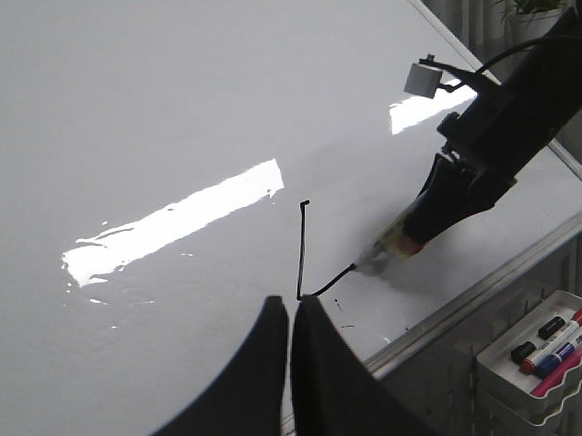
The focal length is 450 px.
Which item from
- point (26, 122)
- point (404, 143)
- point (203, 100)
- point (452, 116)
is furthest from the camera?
point (404, 143)

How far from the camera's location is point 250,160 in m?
0.456

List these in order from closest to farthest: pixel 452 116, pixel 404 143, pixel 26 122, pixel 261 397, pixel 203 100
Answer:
1. pixel 261 397
2. pixel 452 116
3. pixel 26 122
4. pixel 203 100
5. pixel 404 143

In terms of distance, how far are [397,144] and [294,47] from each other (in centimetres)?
17.5

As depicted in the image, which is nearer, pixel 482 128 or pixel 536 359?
pixel 482 128

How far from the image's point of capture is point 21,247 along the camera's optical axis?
356 mm

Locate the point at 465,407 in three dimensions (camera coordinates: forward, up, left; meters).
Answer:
(0.589, -0.238, -0.220)

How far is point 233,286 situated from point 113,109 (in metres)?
0.210

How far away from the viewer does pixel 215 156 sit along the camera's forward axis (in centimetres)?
44.7

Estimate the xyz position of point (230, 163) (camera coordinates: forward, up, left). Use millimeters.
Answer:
(448, 54, 60)

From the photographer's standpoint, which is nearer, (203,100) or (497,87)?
(497,87)

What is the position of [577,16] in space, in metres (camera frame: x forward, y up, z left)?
(0.307, 0.138, -0.195)

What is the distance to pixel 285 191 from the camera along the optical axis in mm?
450

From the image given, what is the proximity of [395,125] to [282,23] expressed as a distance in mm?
194

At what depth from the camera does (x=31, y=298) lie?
1.123ft

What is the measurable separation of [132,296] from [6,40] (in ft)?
0.946

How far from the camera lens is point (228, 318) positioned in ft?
1.230

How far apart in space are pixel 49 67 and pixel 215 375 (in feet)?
1.079

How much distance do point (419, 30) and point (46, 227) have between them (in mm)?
538

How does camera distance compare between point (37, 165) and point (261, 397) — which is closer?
point (261, 397)

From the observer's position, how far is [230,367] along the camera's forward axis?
8.0 cm

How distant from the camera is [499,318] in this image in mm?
594

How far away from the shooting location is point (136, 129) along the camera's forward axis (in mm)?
435
